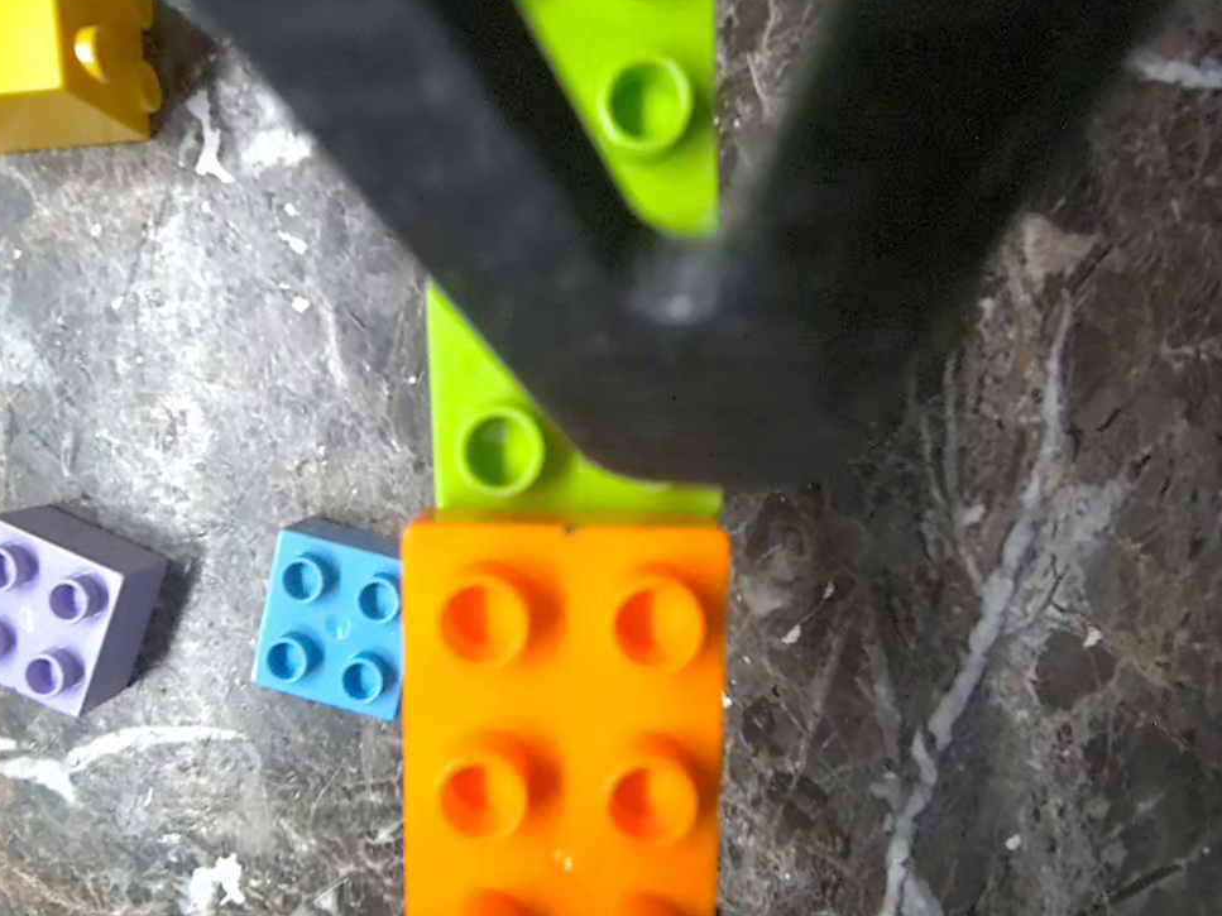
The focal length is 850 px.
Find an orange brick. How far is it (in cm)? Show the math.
Position in the image: (559, 623)
Edges: (406, 842), (717, 845)
Span in pixels = √((717 − 406)² + (845 − 842)²) = 311 px
Real span ≈ 3.1 cm
Depth = focal length × real span ÷ span in pixels = 850 × 3.1 ÷ 311 = 8.5 cm
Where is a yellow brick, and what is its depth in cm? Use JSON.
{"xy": [3, 17], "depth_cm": 15.7}
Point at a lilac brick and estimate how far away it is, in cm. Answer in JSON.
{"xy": [62, 585], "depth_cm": 17.8}
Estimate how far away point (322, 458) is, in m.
0.194
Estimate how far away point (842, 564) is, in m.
0.189
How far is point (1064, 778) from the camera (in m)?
0.190
